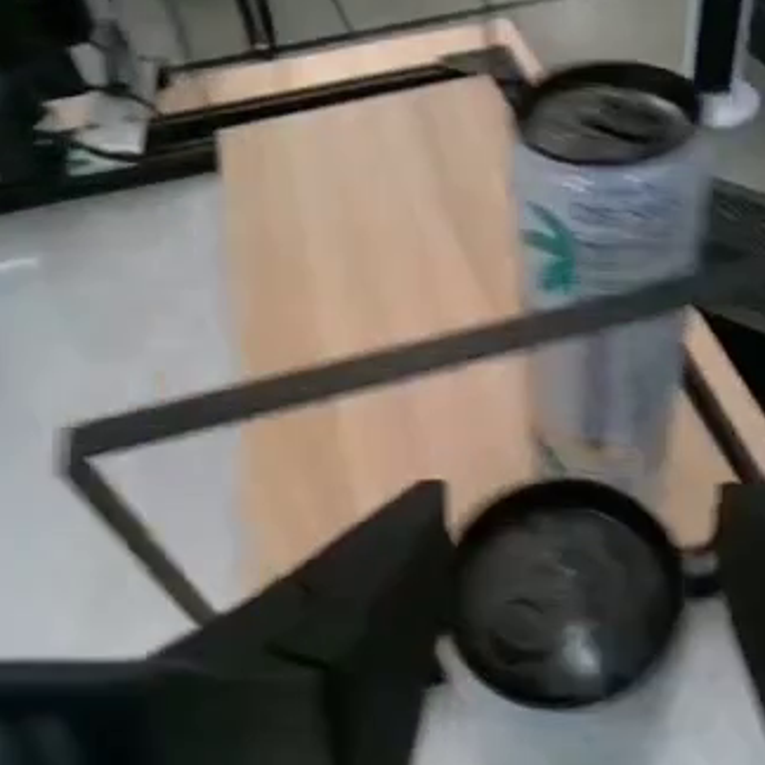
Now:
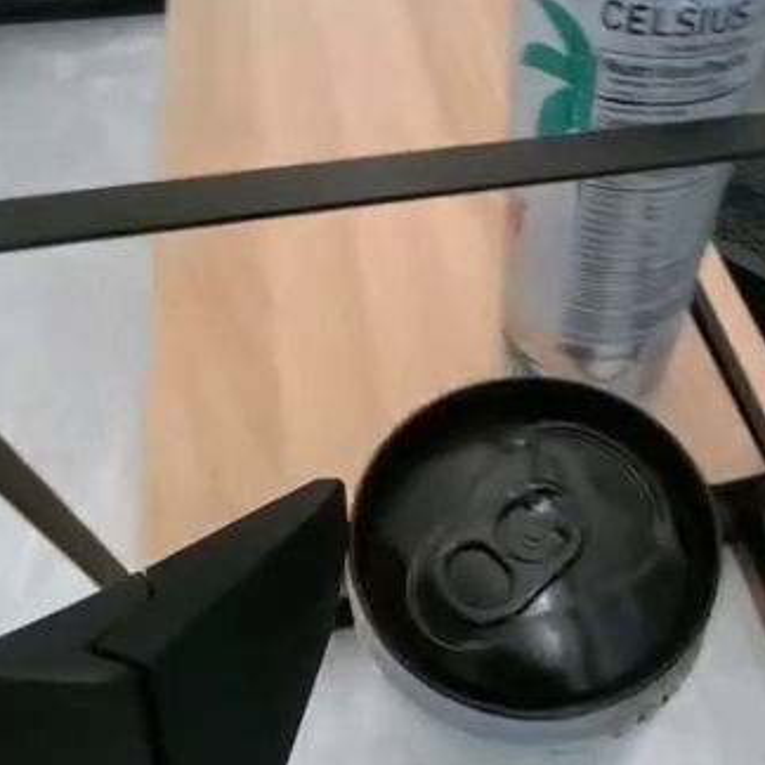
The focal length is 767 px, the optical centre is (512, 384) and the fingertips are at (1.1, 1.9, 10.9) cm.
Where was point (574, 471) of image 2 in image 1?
[589, 544]
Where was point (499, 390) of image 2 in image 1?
[530, 493]
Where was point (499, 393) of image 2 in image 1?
[530, 494]
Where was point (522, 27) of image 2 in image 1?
[522, 218]
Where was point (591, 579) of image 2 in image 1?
[601, 617]
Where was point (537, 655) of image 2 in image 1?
[565, 669]
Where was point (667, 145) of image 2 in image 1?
[627, 308]
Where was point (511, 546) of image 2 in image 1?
[545, 599]
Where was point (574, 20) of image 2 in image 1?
[558, 218]
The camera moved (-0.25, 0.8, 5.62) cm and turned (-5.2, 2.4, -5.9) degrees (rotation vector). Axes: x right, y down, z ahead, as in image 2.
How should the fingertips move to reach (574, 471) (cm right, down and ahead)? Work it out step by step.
In image 1: (589, 544)
Lens distortion: small
Without the rotation = (589, 544) rotated by (5.2, -2.4, 5.9) degrees = (543, 478)
Disparity in x = 543 − 574 = -31 px
Pixels from centre = 543 − 512 = 31 px
Depth = (focal length × move right − pixels from centre × move ahead) ÷ disparity = (767 × (-0.25) − 31 × 5.62) ÷ (-31) = (-191.75 − 174.22) ÷ (-31) = -365.97 ÷ (-31) = 11.8 cm
Right of the camera = (x − centre x) × depth ÷ focal length = (574 − 512) × 11.8 ÷ 767 = 1.0 cm
Down from the camera = (y − centre y) × depth ÷ focal length = (471 − 384) × 11.8 ÷ 767 = 1.3 cm
From the fingertips = (right, down, depth) − fingertips = (1.0, 1.3, 11.8) − (1.1, 1.9, 10.9) = (-0.1, -0.6, 0.9) cm
Between the fingers? maybe
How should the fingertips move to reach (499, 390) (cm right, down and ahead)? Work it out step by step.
In image 1: (530, 493)
Lens distortion: small
Without the rotation = (530, 493) rotated by (5.2, -2.4, 5.9) degrees = (490, 422)
Disparity in y = 422 − 390 = 32 px
Pixels from centre = 422 − 384 = 38 px
Depth = (focal length × move down − pixels from centre × move ahead) ÷ disparity = (767 × 0.8 − 38 × 5.62) ÷ 32 = (613.6 − 213.56) ÷ 32 = 400.04 ÷ 32 = 12.5 cm
Right of the camera = (x − centre x) × depth ÷ focal length = (499 − 512) × 12.5 ÷ 767 = -0.2 cm
Down from the camera = (y − centre y) × depth ÷ focal length = (390 − 384) × 12.5 ÷ 767 = 0.1 cm
From the fingertips = (right, down, depth) − fingertips = (-0.2, 0.1, 12.5) − (1.1, 1.9, 10.9) = (-1.3, -1.8, 1.6) cm
Between the fingers? no
